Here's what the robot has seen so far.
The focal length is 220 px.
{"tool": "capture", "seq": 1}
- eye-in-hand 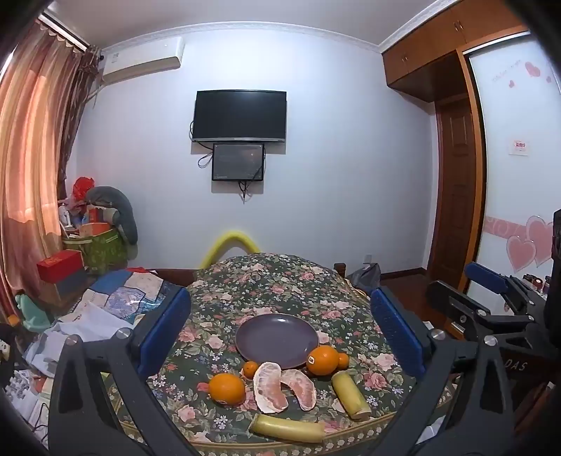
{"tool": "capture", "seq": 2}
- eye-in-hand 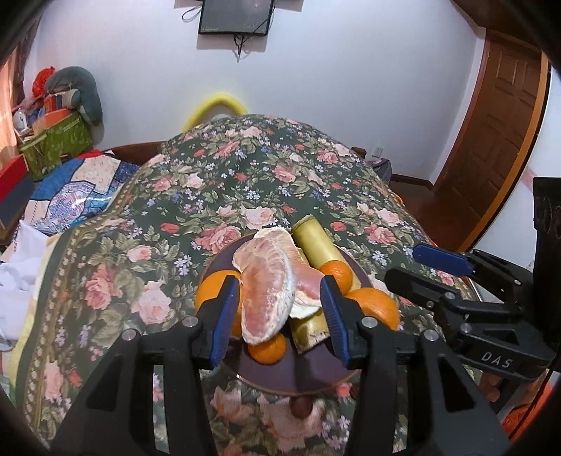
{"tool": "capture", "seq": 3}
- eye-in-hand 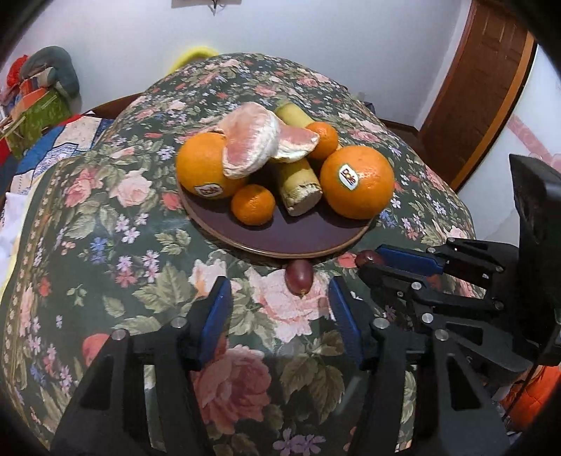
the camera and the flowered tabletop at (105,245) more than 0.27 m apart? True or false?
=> False.
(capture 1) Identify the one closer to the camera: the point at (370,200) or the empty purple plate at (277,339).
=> The empty purple plate at (277,339).
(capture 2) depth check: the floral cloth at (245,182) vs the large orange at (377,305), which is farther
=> The floral cloth.
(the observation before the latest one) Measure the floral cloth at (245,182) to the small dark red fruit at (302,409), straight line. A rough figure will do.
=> Approx. 0.4 m.
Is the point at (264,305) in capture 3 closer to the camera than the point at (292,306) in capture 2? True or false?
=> True.
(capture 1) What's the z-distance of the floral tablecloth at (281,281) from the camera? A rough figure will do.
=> Approx. 0.8 m.
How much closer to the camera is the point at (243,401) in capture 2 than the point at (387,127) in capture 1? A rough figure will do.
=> 1.6 m.
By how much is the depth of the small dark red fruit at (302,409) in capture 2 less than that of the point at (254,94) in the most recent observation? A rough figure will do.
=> 0.2 m.
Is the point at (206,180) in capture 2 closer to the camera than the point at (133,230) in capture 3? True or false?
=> False.
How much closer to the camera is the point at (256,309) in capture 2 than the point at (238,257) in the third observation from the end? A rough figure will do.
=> 0.8 m.
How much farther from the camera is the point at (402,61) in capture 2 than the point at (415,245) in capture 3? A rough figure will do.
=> 0.9 m.
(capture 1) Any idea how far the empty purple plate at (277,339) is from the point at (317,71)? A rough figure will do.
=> Approx. 2.0 m.
